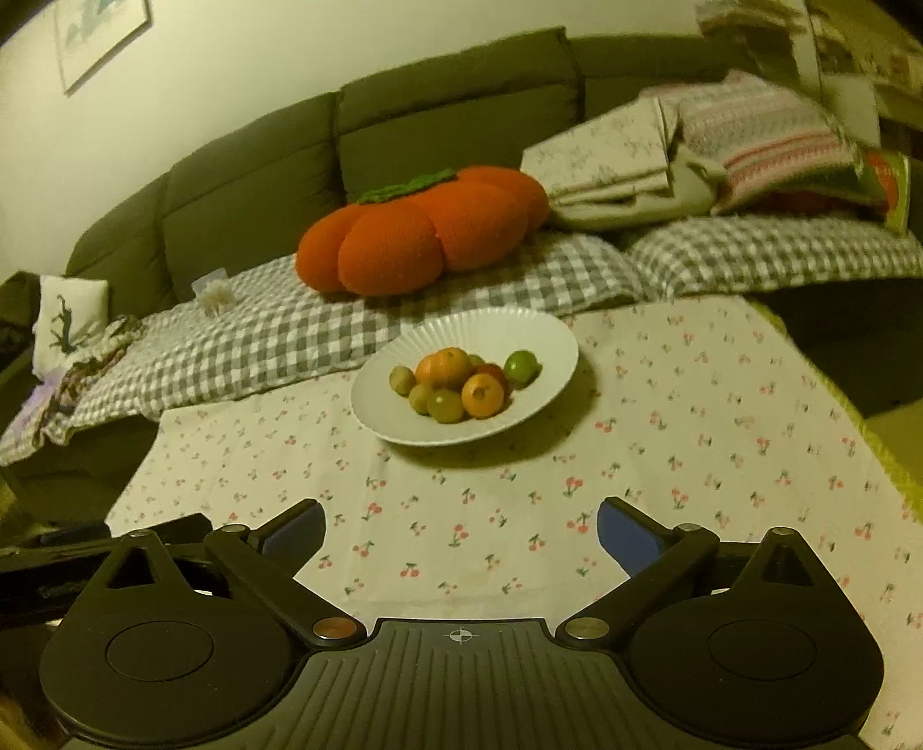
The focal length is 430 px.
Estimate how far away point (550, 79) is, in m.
0.744
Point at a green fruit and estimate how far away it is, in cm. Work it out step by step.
Pixel: (520, 368)
Edge pixels: (508, 380), (534, 354)
Span in pixels = sqrt((534 - 508)^2 + (380 - 354)^2) = 37 px
Physical span: about 3.2 cm
Distance from the camera = focal length * physical span / span in pixels = 430 * 3.2 / 37 = 37.2 cm
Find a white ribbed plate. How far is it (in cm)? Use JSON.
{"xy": [491, 332], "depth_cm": 44.5}
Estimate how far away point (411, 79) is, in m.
0.807
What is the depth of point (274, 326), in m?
0.534
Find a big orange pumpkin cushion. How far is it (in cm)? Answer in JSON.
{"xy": [396, 246], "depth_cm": 45.5}
